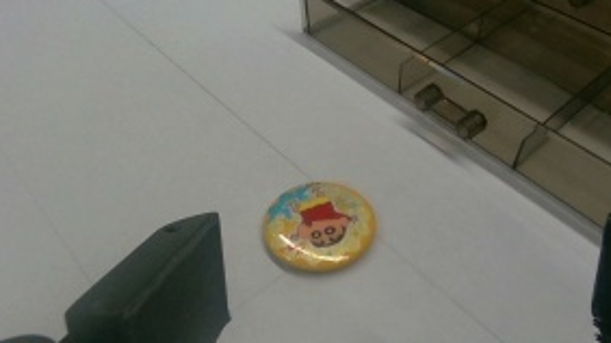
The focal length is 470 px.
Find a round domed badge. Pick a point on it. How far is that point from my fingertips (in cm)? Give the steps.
Where the fingertips would meet: at (404, 239), depth ≈ 11.2 cm
Round domed badge: at (319, 222), depth ≈ 18.4 cm
Forward = object depth - fingertip depth = 18.4 - 11.2 = 7.2 cm
Right of the fingertips ≈ -2.8 cm
Down from the fingertips ≈ -0.3 cm
Distance = √(forward² + right² + down²) = √(7.2² + (-2.8)² + (-0.3)²) = 7.7 cm
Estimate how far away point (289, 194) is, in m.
0.193
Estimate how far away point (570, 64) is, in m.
0.238
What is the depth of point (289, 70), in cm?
25.4
